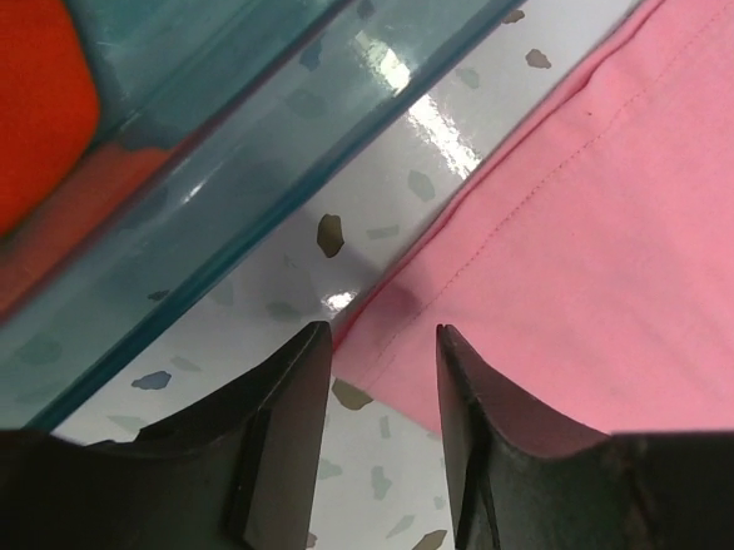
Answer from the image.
Operator: Sorting the image centre and the orange garment at <48, 98> by x ascending, which comes first, the object or the centre?
Robot: the object
Operator: Turn this picture through a full turn: is the pink cloth at <616, 262> then on the left or right of it?
Robot: right
